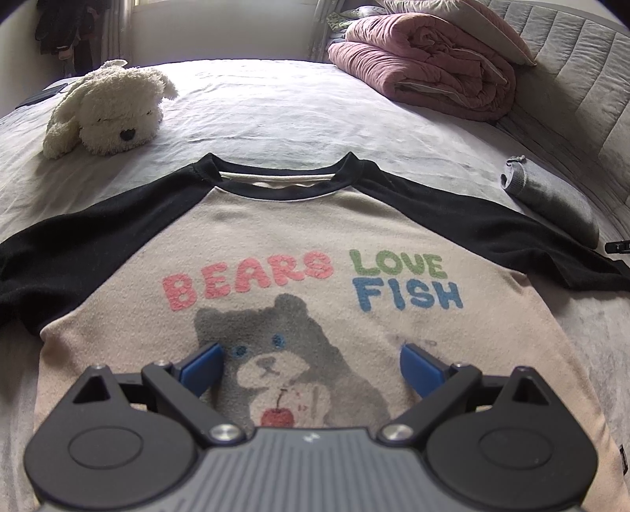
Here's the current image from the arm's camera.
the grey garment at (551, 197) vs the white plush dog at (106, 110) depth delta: 6.7 cm
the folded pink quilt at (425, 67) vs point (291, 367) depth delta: 48.1 cm
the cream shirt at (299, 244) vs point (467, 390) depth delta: 13.5 cm
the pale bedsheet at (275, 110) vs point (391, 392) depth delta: 30.2 cm
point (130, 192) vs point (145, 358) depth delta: 8.2 cm
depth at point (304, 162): 31.3 cm
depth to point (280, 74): 72.9 cm
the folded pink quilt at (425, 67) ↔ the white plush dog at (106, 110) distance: 78.8 cm
